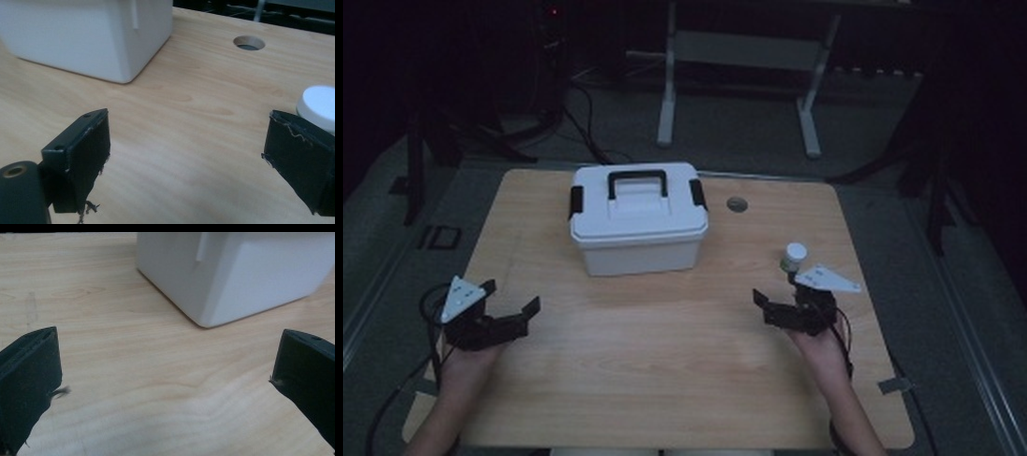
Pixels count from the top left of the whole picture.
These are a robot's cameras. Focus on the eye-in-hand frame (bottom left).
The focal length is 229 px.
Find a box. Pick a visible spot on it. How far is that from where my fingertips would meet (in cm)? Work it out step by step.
Where the fingertips would meet: pixel (165, 345), depth ≈ 11.4 cm
Box: pixel (248, 255), depth ≈ 19.4 cm
Ahead = object depth - fingertip depth = 19.4 - 11.4 = 8.0 cm
Right of the fingertips ≈ 7.8 cm
Down from the fingertips ≈ -7.1 cm
Total distance = sqrt(ahead^2 + right^2 + down^2) = sqrt(8.0^2 + 7.8^2 + (-7.1)^2) = 13.2 cm
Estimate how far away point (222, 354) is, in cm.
21.8
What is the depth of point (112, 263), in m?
0.34
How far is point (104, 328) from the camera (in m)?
0.23
